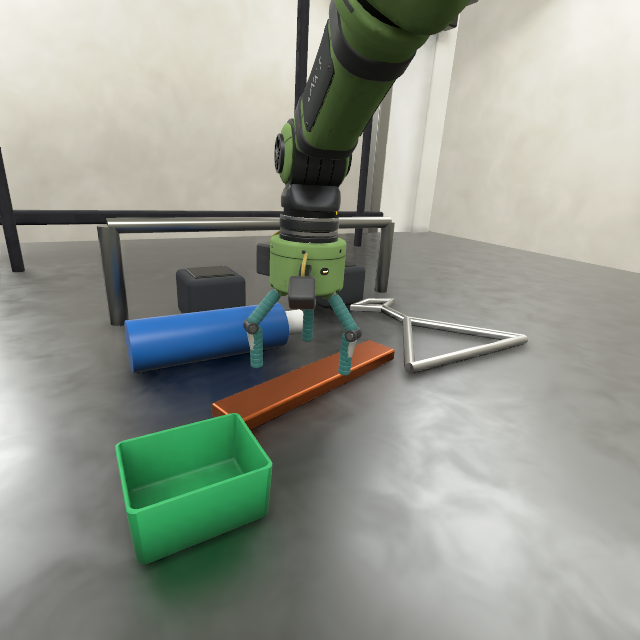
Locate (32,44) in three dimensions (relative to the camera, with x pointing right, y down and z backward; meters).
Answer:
(-1.991, -1.908, -2.783)

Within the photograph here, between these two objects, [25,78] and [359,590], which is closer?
[359,590]

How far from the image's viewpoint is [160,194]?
3497mm

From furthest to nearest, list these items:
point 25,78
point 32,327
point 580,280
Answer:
point 25,78, point 580,280, point 32,327

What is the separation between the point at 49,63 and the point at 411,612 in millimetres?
3842

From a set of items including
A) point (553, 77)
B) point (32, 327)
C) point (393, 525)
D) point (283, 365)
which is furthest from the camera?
point (553, 77)

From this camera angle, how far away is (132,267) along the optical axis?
1.034 m

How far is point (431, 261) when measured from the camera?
4.371 feet

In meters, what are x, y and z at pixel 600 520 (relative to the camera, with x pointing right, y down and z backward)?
(0.231, 0.165, -0.330)

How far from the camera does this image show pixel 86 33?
9.542 ft

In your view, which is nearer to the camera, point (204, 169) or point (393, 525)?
point (393, 525)

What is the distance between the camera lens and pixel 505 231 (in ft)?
11.850

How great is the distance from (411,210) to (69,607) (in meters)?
1.981

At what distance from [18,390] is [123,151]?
11.096 feet

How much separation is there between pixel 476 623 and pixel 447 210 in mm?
4283

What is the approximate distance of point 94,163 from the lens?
3.183 m

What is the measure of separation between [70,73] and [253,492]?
12.196 ft

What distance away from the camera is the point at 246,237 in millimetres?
1584

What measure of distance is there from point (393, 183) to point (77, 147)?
254.6 centimetres

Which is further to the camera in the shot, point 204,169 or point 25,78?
point 204,169

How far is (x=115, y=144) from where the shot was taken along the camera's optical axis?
3.214 meters

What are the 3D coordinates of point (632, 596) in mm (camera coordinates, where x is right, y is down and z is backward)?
(210, 186, -270)

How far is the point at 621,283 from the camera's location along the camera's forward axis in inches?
46.38
